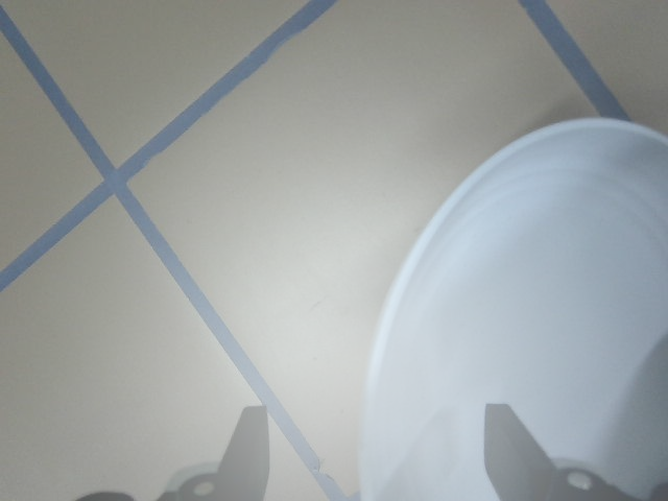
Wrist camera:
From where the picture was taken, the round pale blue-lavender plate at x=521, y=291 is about 19.2cm away.
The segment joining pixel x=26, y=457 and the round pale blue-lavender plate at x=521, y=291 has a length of 33.2cm.
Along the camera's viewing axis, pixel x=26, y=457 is 32.2cm out.
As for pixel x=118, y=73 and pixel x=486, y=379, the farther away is pixel x=118, y=73.
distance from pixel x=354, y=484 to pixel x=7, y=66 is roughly 32.4cm
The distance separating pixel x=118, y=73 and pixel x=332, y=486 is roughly 26.9cm.
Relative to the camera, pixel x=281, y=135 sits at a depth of 26.4cm.
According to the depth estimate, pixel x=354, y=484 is 28.0cm from the camera.
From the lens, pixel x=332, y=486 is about 28.2cm away.
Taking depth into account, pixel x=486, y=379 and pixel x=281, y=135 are 16.3cm apart.
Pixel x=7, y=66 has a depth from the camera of 29.1cm.
